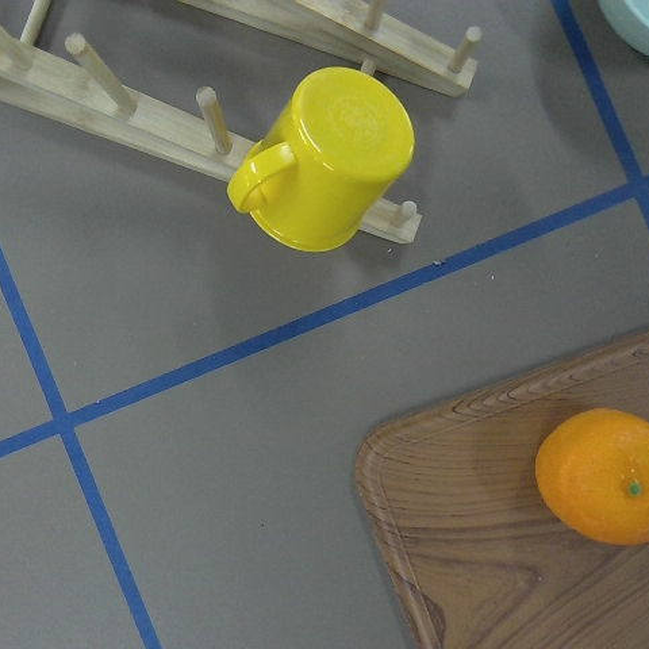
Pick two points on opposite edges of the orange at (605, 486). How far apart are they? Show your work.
Physical size ≈ 7.2 cm
Edges: (581, 535), (640, 417)
Size in the image = √((640 - 581)² + (535 - 417)²) = 132 px
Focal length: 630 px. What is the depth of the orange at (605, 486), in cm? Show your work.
Distance = focal length × physical size / size in the image = 630 × 7.2 / 132 = 34.4 cm
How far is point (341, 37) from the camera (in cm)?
37.8
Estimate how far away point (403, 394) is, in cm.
40.1
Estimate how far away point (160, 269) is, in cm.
40.9
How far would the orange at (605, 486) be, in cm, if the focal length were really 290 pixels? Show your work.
Distance = focal length × physical size / size in the image = 290 × 7.2 / 132 = 15.8 cm
